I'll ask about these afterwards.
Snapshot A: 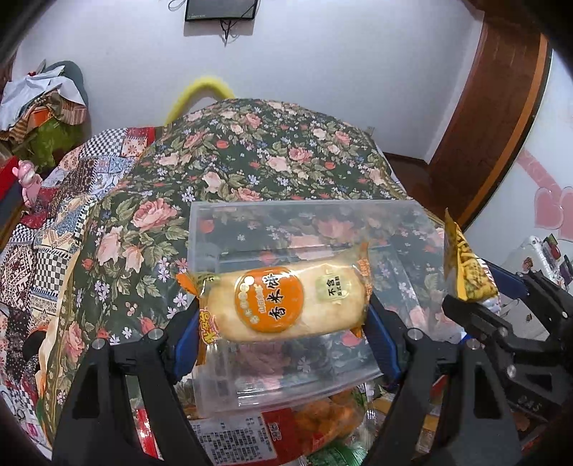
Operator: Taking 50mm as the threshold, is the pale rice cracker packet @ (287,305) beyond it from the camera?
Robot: yes
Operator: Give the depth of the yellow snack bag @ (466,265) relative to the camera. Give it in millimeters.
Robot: 95mm
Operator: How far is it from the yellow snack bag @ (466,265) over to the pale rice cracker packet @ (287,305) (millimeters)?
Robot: 104mm
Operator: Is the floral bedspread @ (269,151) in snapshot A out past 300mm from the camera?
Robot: yes
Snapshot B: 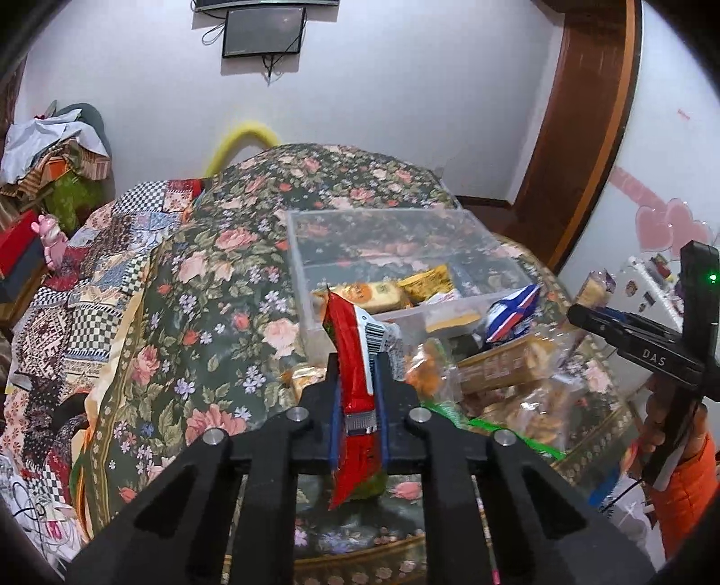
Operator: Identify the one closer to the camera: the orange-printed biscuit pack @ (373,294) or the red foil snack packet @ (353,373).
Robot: the red foil snack packet
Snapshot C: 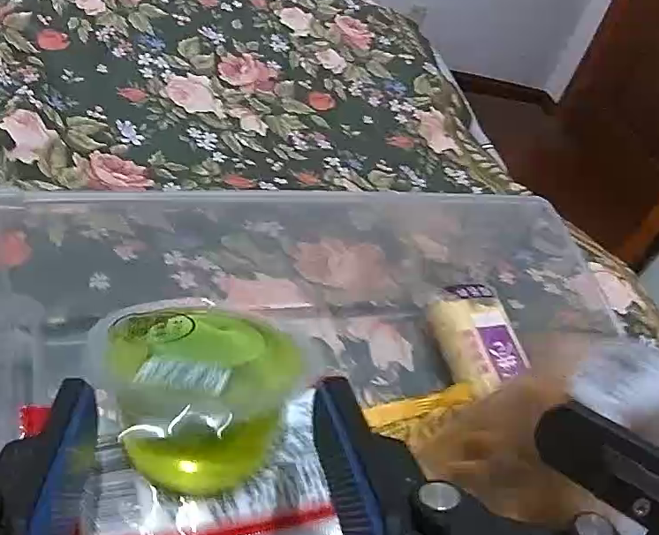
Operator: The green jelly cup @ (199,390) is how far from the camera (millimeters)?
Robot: 108mm
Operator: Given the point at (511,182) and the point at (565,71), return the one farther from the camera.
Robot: the point at (565,71)
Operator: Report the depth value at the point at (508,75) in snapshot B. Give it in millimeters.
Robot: 1328mm
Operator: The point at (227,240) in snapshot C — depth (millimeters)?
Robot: 194mm
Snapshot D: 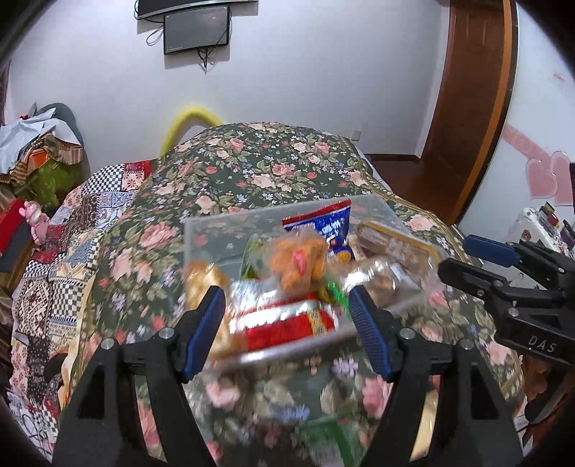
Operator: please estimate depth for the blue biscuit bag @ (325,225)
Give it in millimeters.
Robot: 259mm
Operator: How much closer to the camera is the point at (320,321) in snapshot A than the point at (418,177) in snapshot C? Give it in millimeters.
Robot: 418mm
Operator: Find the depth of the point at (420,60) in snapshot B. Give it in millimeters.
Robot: 1186mm
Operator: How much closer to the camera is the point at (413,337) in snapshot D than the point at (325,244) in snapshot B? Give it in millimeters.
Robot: 270mm
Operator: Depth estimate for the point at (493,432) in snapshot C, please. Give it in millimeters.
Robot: 174mm
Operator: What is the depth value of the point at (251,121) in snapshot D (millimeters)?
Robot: 1390mm
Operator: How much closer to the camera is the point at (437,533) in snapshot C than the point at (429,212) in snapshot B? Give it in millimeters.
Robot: 276mm
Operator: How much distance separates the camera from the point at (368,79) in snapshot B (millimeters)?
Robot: 1233mm
